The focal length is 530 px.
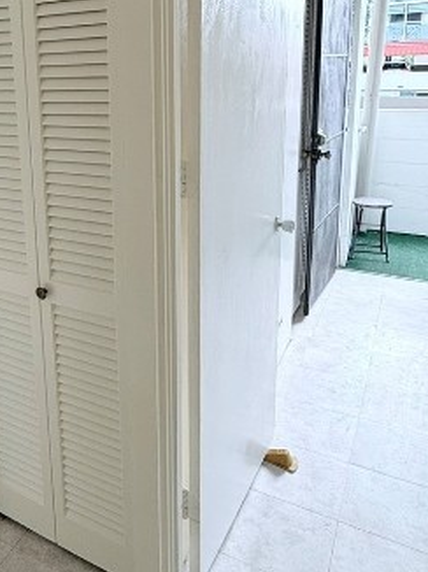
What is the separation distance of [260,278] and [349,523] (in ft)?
2.75

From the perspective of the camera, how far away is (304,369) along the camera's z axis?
2.84 m

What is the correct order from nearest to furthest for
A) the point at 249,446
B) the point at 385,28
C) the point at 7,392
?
the point at 7,392, the point at 249,446, the point at 385,28

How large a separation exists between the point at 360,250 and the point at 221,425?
3.18 metres

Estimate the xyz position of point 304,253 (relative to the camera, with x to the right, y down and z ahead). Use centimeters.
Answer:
(47, -22, 313)

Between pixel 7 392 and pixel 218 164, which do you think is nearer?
pixel 218 164

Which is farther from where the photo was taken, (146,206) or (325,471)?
(325,471)

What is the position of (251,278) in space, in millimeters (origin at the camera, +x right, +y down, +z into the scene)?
(99, -45, 1734)

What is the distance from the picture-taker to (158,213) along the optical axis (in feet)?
3.92

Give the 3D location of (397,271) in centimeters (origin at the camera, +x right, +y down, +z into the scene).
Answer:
(124, -17, 418)

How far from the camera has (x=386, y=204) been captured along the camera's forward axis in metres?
4.36

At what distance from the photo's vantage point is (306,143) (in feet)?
9.55

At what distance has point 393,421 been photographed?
8.27 ft

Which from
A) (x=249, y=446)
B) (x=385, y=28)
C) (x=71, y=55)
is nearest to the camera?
(x=71, y=55)

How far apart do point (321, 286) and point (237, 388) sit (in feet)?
6.28

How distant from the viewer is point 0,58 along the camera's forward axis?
48.0 inches

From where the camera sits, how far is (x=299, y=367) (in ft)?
9.37

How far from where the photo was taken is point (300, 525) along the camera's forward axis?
6.55 ft

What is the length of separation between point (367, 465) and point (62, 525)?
1145mm

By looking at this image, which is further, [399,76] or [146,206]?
[399,76]

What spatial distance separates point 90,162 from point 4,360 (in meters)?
0.72

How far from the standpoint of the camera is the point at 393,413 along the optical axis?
2.58 metres

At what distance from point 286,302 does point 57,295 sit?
64.3 inches
